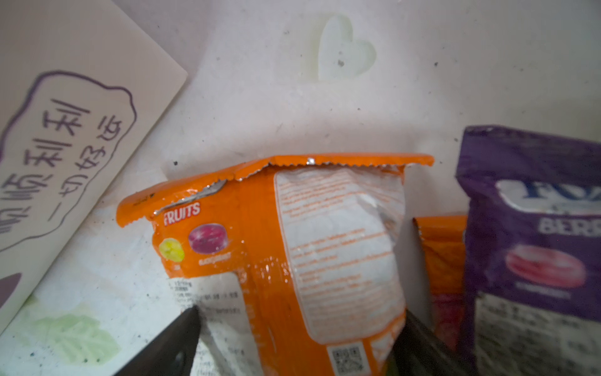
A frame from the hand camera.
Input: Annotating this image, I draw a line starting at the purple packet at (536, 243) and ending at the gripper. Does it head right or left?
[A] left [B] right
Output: A
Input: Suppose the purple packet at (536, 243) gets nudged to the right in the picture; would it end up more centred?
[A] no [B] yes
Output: A
